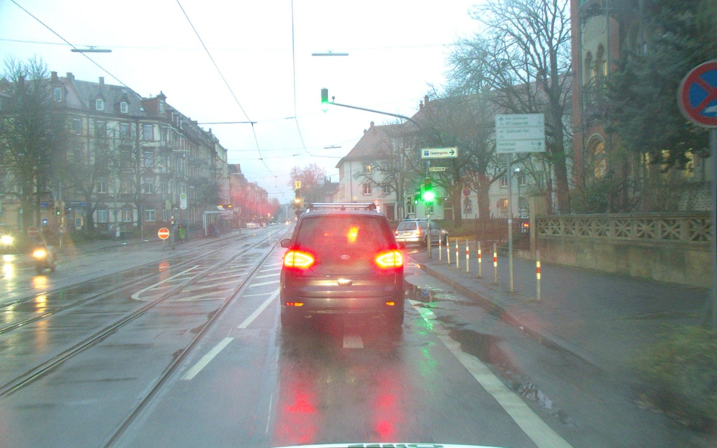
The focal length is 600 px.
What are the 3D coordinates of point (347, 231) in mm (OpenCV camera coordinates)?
(-232, 143, 8203)

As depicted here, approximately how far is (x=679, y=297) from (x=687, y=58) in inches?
151

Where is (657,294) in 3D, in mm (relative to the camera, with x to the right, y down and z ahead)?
(5226, 1260, 10747)

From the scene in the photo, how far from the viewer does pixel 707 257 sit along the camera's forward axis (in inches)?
444

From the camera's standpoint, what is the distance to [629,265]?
45.7 ft

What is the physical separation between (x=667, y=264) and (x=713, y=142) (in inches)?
102

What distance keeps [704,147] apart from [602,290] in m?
3.47

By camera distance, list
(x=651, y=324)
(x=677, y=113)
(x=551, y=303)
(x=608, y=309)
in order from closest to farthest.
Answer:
(x=651, y=324)
(x=608, y=309)
(x=551, y=303)
(x=677, y=113)

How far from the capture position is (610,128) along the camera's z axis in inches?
476

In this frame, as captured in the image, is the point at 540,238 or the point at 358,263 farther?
the point at 540,238

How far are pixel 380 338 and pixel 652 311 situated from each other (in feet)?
14.7

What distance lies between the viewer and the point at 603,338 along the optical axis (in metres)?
7.94

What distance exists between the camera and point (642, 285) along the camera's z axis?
11.8 m

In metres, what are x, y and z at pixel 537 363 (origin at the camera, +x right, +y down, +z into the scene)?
(1.94, 1.53, 6.78)

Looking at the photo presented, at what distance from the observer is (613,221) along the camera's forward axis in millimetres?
14638

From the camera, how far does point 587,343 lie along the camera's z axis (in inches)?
301

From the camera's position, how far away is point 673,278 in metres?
12.4

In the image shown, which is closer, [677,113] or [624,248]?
[624,248]

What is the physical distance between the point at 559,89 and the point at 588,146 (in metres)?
12.1

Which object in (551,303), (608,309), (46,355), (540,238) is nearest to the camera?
(46,355)

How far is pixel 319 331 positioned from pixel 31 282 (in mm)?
37500

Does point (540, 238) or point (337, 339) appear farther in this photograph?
point (540, 238)

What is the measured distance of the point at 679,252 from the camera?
39.7 feet
